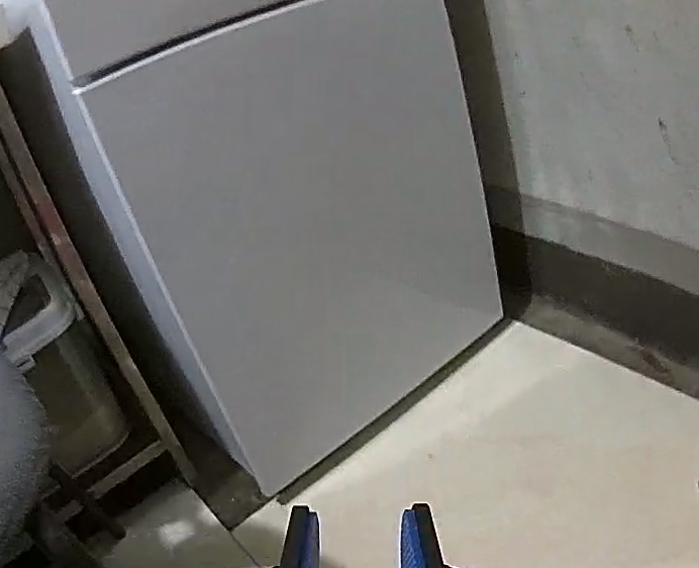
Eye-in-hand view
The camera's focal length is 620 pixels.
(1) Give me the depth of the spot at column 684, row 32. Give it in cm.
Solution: 63.8 centimetres.
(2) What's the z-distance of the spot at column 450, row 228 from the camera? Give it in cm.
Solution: 91.3 centimetres, roughly.
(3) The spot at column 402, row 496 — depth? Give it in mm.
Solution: About 802 millimetres from the camera.
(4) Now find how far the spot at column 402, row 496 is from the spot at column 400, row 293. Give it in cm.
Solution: About 28.3 centimetres.
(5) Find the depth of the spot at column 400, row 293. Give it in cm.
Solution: 88.1 centimetres, roughly.
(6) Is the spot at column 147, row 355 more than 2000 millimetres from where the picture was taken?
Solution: nope
